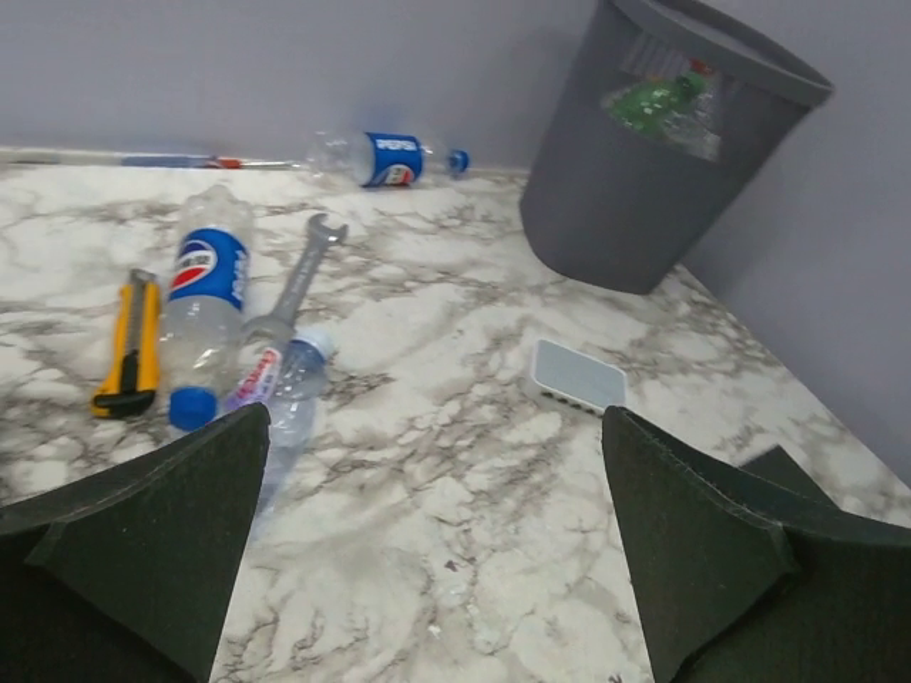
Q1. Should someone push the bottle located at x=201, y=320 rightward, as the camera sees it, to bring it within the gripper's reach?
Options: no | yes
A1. yes

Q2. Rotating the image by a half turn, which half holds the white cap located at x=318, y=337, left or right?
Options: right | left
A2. right

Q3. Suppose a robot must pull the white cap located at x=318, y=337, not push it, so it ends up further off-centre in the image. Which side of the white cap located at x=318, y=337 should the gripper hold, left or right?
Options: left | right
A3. left

